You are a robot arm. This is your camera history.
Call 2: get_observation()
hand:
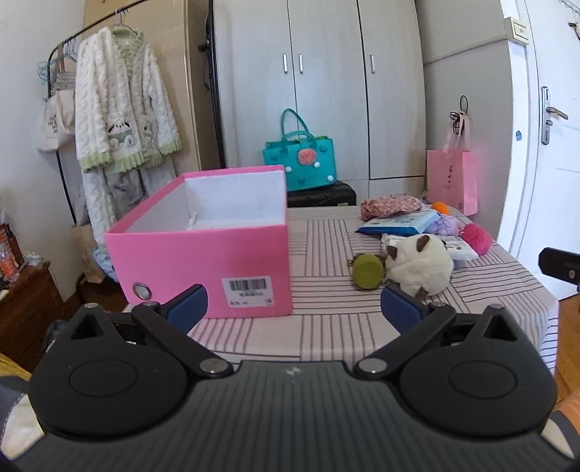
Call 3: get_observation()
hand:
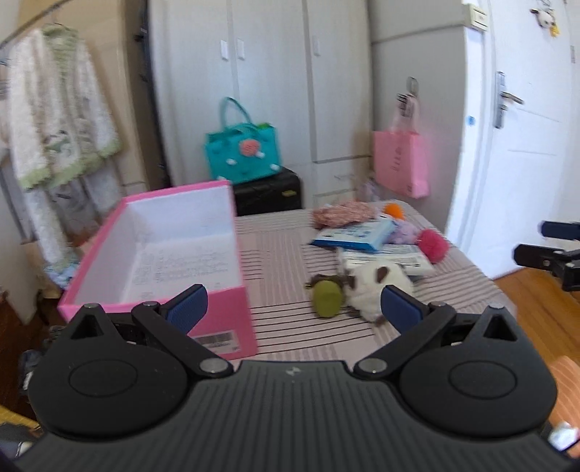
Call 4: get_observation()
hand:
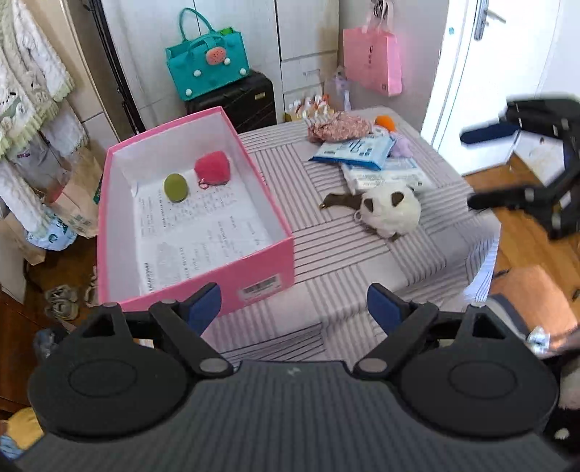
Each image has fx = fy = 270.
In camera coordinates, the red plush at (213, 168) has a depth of 0.42 m.
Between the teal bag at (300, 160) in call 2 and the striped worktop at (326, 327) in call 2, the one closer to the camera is the striped worktop.
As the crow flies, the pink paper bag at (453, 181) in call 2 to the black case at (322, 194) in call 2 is 0.57 m.
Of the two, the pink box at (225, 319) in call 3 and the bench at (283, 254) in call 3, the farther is the bench.
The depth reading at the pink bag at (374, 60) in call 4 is 0.93 m.
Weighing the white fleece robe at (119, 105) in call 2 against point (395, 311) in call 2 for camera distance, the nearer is point (395, 311) in call 2.
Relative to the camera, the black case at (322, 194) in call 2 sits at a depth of 1.12 m.
